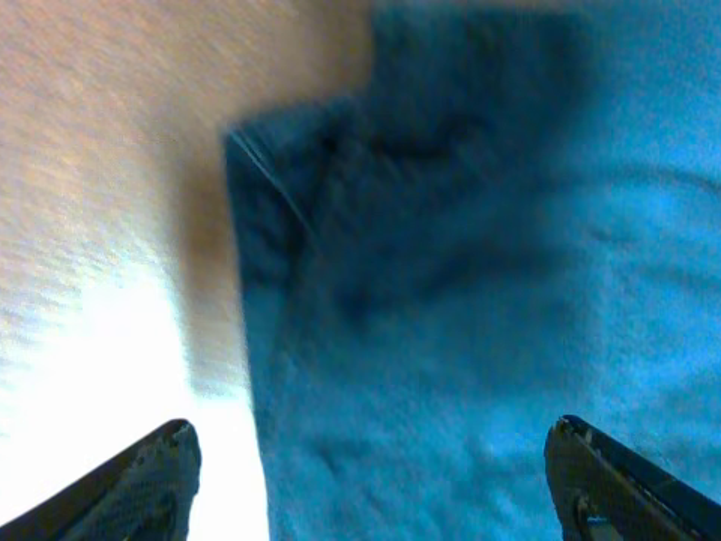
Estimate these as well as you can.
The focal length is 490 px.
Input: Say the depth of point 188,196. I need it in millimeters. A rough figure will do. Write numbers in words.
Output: one hundred forty-one millimetres
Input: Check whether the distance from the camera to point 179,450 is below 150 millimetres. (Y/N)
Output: Y
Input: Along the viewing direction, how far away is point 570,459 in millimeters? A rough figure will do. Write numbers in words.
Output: eighty-seven millimetres
